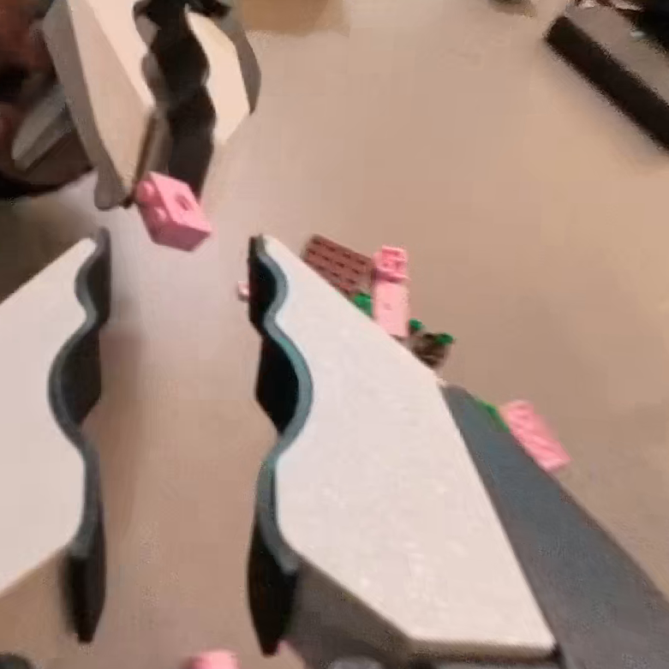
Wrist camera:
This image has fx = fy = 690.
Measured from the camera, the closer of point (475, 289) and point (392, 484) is point (392, 484).
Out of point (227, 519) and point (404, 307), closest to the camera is point (227, 519).
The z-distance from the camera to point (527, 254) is 42.0 cm.
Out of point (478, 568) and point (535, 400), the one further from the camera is point (535, 400).
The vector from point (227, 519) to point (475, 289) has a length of 19.1 cm.
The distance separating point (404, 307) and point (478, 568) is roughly 28.6 cm.
